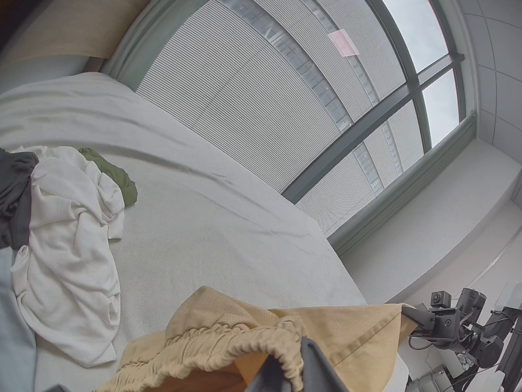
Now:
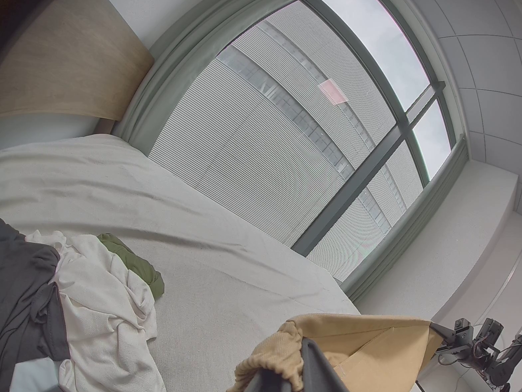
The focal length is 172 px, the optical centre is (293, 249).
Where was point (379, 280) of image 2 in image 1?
[366, 239]
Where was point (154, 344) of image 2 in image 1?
[118, 245]
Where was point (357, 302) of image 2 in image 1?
[343, 257]
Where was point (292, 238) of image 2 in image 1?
[282, 185]
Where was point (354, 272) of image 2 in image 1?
[342, 227]
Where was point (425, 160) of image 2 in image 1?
[429, 125]
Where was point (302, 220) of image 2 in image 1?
[294, 166]
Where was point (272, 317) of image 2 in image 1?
[251, 244]
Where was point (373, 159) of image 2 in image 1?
[375, 113]
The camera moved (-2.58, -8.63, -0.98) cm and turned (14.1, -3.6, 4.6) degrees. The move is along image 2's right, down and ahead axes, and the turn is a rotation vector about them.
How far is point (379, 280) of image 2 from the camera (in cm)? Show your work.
In image 1: (366, 239)
Lens distortion: too large to triangulate
Depth by eye ~ 196.5 cm
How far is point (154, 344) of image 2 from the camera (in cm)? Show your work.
In image 1: (118, 245)
Lens distortion: too large to triangulate
Depth by eye ~ 20.0 cm
